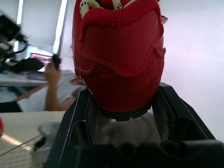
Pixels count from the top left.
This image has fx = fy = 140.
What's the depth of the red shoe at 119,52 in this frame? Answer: ~6.0 centimetres
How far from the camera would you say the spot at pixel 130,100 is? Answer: ~7.3 centimetres
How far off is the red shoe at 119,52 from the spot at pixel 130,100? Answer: ~2.7 centimetres
